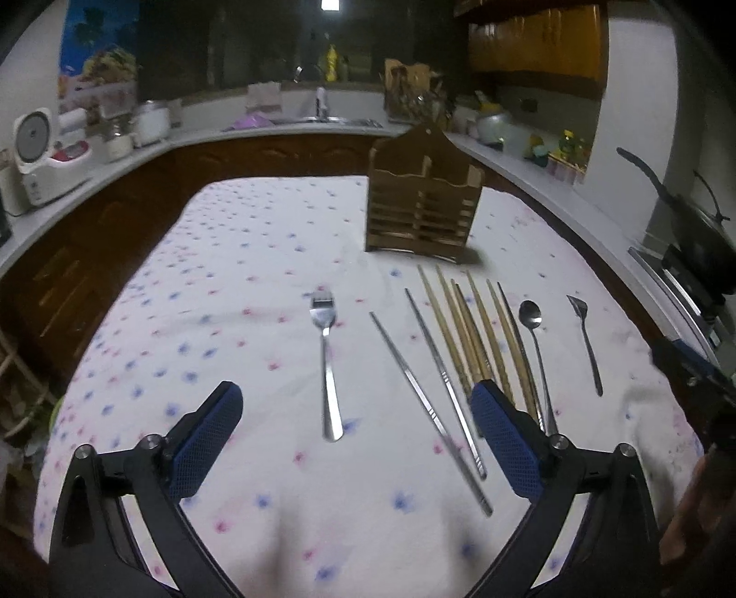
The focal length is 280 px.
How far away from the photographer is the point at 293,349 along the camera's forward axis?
0.252 meters

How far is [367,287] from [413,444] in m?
0.187

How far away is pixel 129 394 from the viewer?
0.624 feet

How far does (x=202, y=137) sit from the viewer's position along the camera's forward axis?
1083mm

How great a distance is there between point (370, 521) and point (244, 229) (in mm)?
417

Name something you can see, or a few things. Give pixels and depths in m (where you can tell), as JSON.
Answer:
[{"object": "dark pan", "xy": [699, 239]}, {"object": "sink", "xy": [322, 121]}, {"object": "small fork", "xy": [584, 341], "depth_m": 0.277}, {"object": "large fork", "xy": [327, 368], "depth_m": 0.240}, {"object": "long spoon", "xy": [536, 350], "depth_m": 0.266}, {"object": "floral tablecloth", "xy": [239, 258], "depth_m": 0.355}]

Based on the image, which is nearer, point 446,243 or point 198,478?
point 198,478

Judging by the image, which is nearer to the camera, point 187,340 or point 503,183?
point 187,340

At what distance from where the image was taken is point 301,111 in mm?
1470

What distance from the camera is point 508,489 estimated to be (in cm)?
15.8

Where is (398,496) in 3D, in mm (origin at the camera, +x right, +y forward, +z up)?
(30, 160, -133)

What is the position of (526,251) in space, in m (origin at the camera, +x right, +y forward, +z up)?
(0.306, 0.432, 0.089)

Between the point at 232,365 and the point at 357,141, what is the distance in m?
1.236

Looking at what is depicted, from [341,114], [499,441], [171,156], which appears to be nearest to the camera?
[499,441]

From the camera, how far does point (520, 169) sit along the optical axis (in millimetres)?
812

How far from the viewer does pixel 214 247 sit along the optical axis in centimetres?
37.5

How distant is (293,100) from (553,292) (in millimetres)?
1774

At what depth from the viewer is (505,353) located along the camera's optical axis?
262 mm
